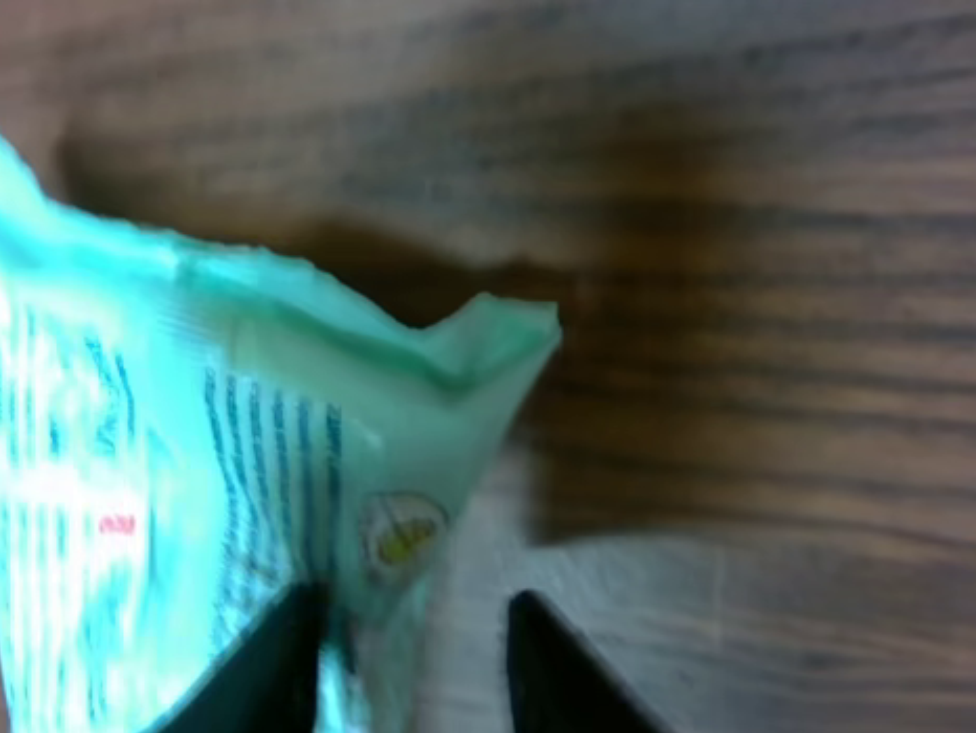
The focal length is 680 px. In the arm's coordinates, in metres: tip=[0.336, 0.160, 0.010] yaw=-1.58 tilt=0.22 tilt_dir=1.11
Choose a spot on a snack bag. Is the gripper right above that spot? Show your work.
Snack bag: at (237, 436)
Going straight down, the gripper lands at: (439, 553)
Error right in the image ~ -0.026 m
Error up in the image ~ 0.025 m
Image right, in the arm's axes = (cos(yaw), sin(yaw)) = (cos(-1.58), sin(-1.58)) = (-0.009, -1.000)
Image up, in the arm's axes = (-sin(yaw), cos(yaw)) = (1.000, -0.009)
Move = error right * image right + error up * image up = -0.026 * (-0.009, -1.000) + 0.025 * (1.000, -0.009) = (0.025, 0.026) m
Goal = tip + move = (0.336, 0.160) + (0.025, 0.026) = (0.361, 0.186) m
Distance to move = sqrt(0.025**2 + 0.026**2) = 0.036 m
Lined up (within 0.02 m)? 0.036 >= 0.02, so no
